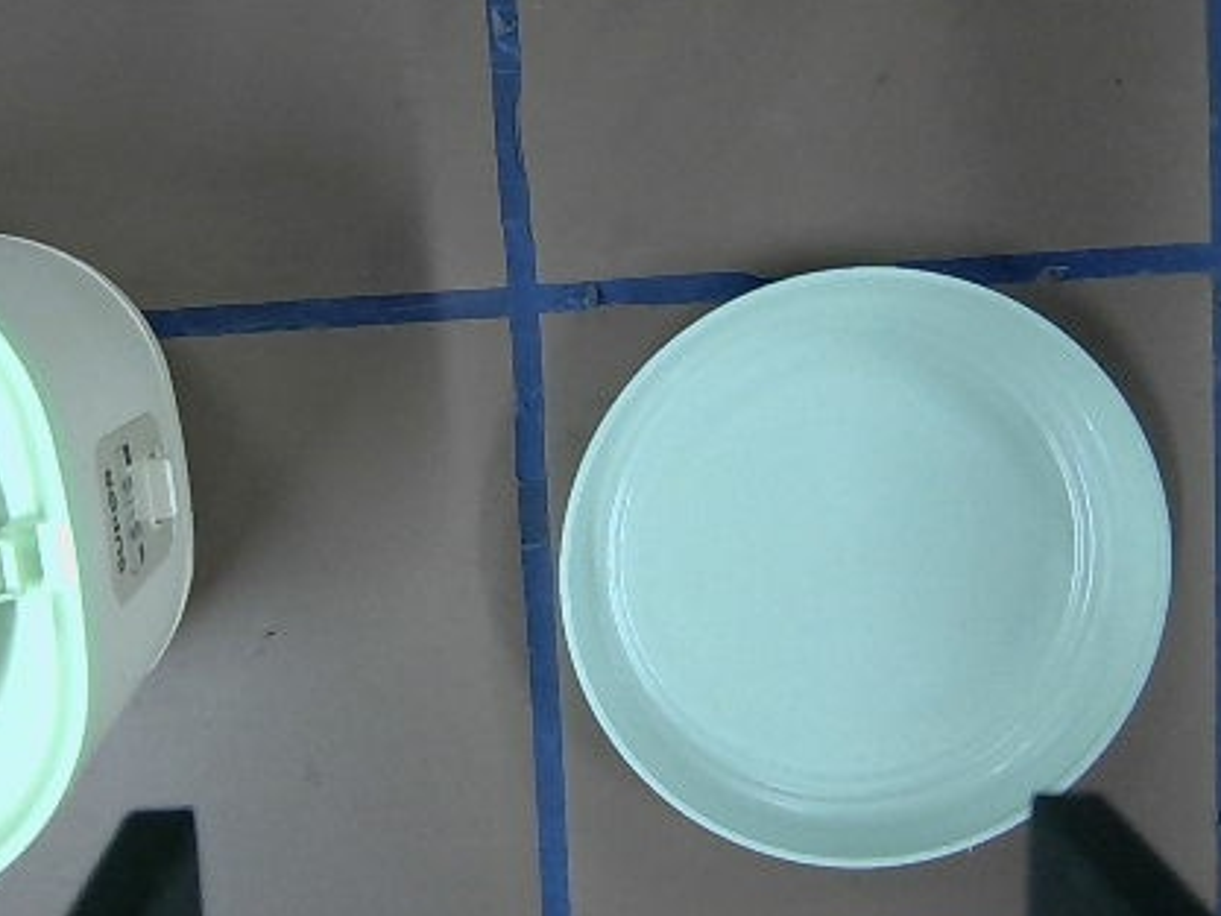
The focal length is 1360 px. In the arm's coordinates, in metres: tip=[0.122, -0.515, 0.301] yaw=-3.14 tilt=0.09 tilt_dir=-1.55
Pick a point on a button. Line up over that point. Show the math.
Button: pixel (144, 490)
Going straight down, the gripper lands at: (544, 481)
Gap right in the image ≈ -0.113 m
Gap up in the image ≈ 0.012 m
Image right, in the arm's axes = (cos(yaw), sin(yaw)) = (cos(-3.14), sin(-3.14)) = (-1.000, -0.002)
Image up, in the arm's axes = (-sin(yaw), cos(yaw)) = (0.002, -1.000)
Move = gap right × image right + gap up × image up = -0.113 × (-1.000, -0.002) + 0.012 × (0.002, -1.000) = (0.113, -0.012) m
Target = tip + move = (0.122, -0.515) + (0.113, -0.012) = (0.235, -0.527) m
Length of the move = √(0.113² + (-0.012)²) = 0.114 m
Already lined up (within 0.02 m)? 0.114 ≥ 0.02, so no
